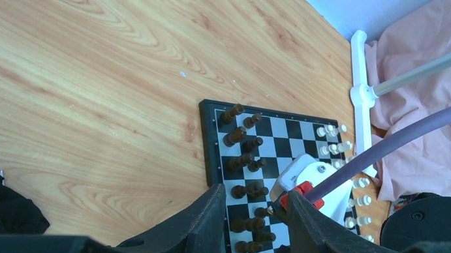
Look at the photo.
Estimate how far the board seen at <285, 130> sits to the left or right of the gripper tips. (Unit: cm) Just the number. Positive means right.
4
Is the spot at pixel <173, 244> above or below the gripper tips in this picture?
below
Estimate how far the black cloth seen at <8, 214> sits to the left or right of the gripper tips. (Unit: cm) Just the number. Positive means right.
-20
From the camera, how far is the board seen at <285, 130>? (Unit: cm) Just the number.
44
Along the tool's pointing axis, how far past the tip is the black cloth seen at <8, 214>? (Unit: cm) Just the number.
2
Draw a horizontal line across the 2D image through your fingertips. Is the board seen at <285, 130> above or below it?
above
